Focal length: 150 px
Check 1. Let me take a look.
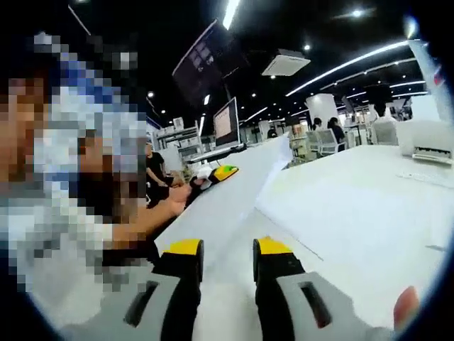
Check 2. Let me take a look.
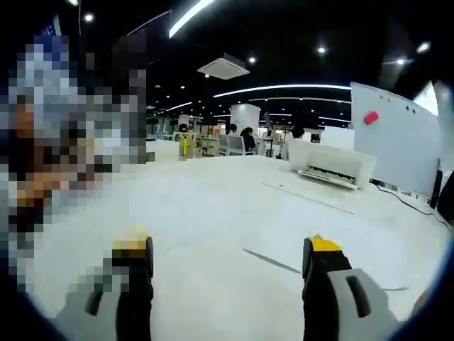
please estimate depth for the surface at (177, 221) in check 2 215 millimeters.
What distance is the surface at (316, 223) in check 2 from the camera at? 222 millimeters.
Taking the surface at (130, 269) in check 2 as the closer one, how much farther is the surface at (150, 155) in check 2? 1723 millimeters.
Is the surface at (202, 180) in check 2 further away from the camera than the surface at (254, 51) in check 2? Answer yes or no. No.
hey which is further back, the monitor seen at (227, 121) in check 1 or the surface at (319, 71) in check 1 The surface at (319, 71) in check 1.
